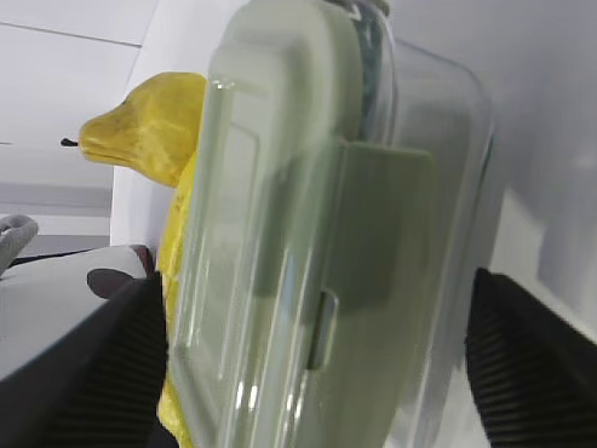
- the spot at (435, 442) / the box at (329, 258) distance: 7.9cm
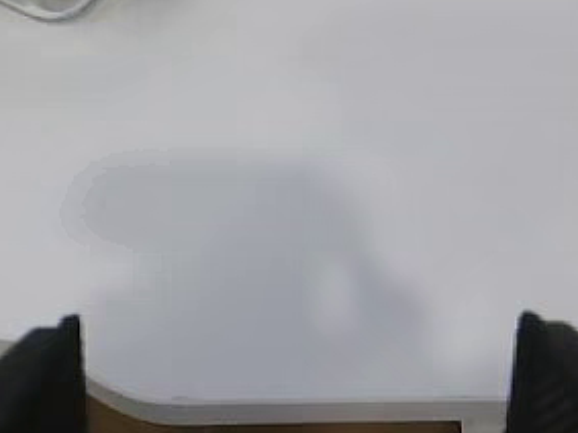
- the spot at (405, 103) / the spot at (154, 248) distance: 11.6cm
